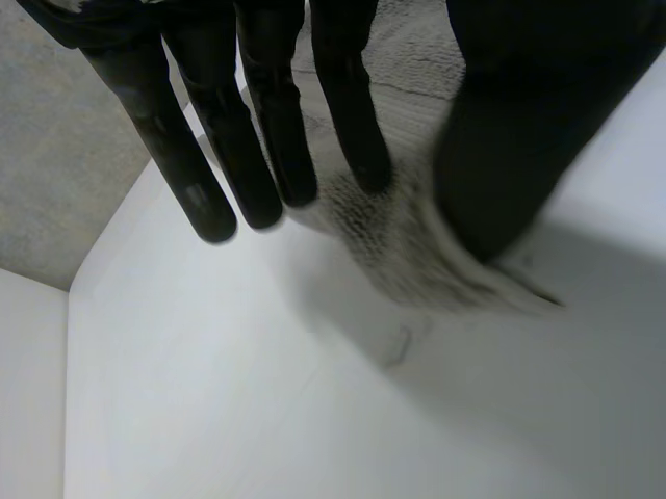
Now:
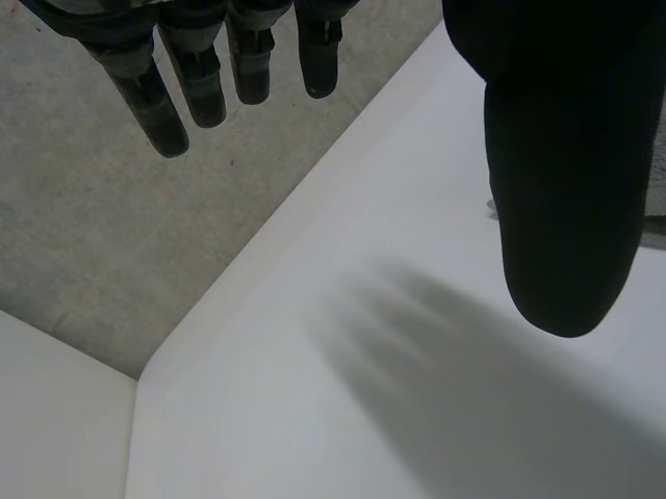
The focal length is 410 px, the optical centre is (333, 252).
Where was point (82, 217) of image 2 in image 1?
out of view
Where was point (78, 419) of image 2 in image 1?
[2, 326]
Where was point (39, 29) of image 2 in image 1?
out of view
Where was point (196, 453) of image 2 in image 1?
[128, 331]
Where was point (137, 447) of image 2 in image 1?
[74, 345]
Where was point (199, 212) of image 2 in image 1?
[103, 104]
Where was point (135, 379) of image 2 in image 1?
[66, 291]
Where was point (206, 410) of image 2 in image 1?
[135, 293]
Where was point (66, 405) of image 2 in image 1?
out of view
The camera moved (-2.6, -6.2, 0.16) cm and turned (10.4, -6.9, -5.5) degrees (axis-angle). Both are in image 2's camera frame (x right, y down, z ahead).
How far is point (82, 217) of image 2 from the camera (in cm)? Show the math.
Same point in image 1: out of view, so can't triangulate
Estimated depth: about 56.5 cm
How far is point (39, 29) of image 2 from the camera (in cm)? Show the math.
Same point in image 1: out of view, so can't triangulate
Estimated depth: about 49.7 cm
